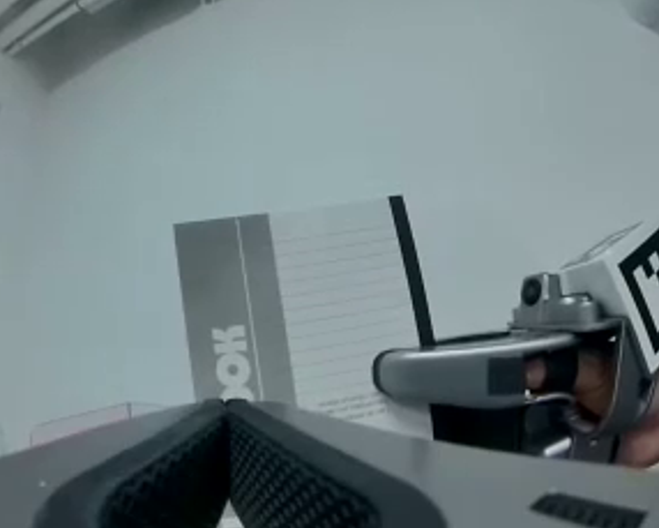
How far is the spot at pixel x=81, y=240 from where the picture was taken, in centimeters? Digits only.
121.3

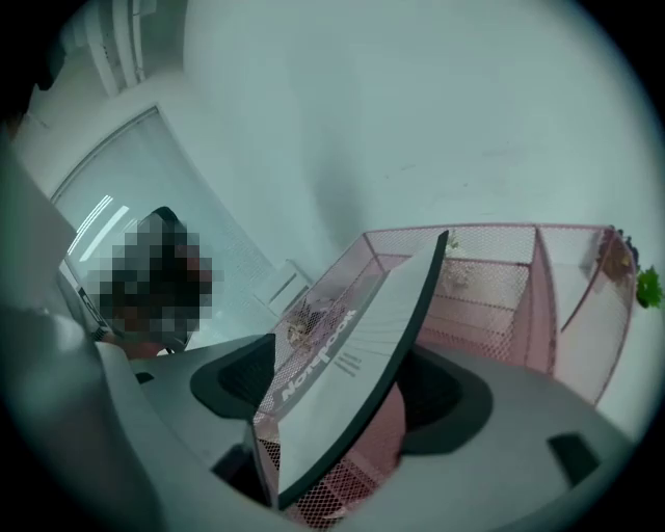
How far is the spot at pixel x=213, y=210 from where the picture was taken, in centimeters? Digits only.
81.6

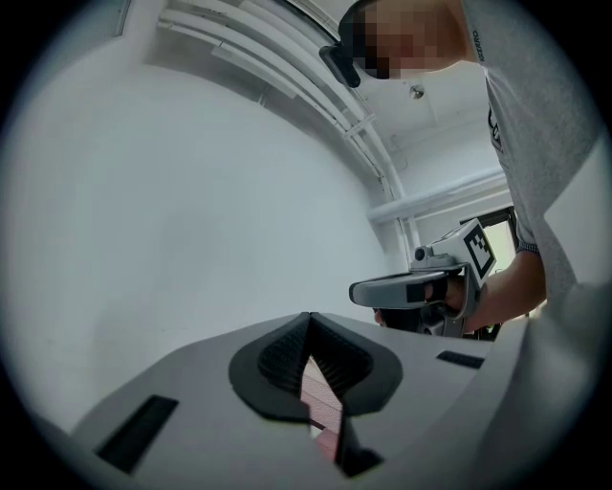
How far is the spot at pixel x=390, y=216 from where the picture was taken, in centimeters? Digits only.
168.0

